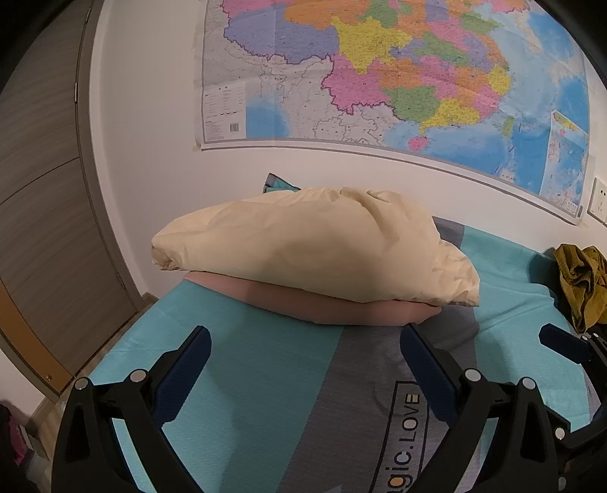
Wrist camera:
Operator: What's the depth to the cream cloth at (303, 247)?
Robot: The camera depth at the cream cloth at (303, 247) is 236 millimeters.
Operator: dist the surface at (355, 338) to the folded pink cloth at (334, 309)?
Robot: Between the surface at (355, 338) and the folded pink cloth at (334, 309), the distance is 36 millimeters.
